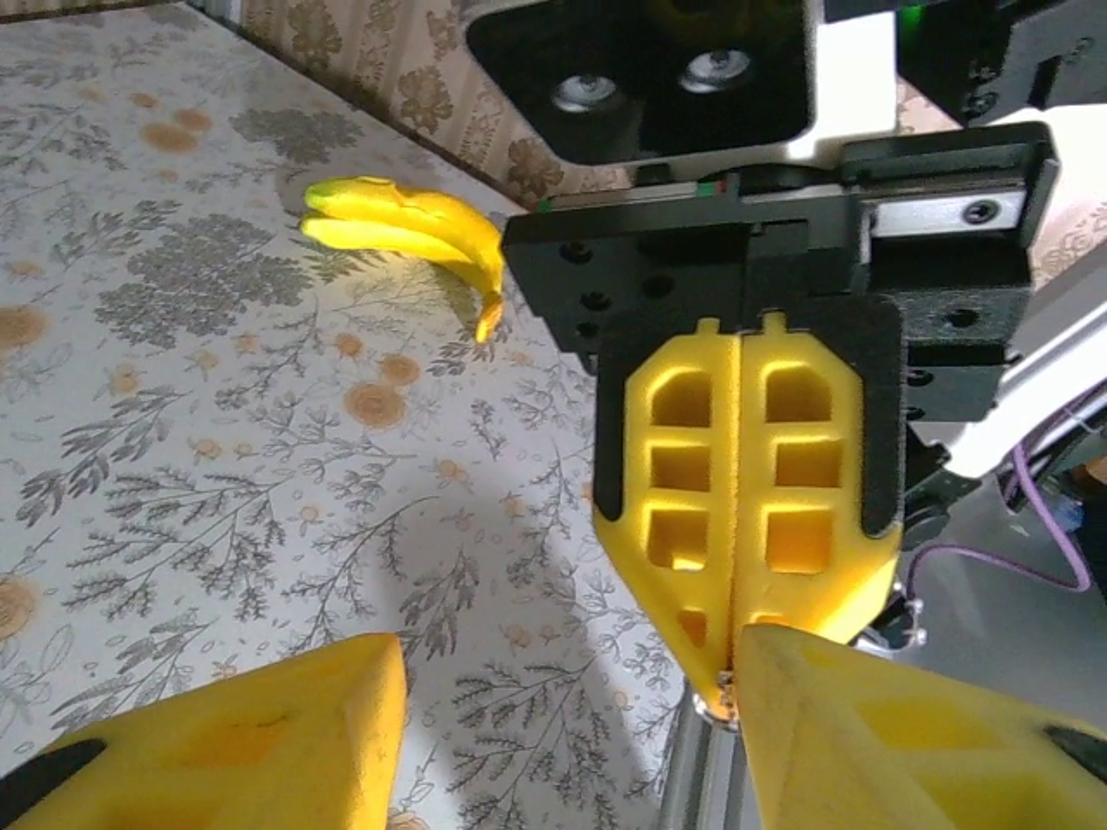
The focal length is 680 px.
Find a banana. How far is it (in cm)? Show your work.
Location: (364, 211)
Endpoints: (324, 181), (500, 290)
Span in the image = sqrt((500 - 324)^2 + (290 - 181)^2) = 207 px
Real span ≈ 15.3 cm
Distance = focal length * real span / span in the image = 680 * 15.3 / 207 = 50.3 cm
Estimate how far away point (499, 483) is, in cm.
44.6
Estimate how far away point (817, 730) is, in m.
0.066
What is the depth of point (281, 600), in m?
0.336
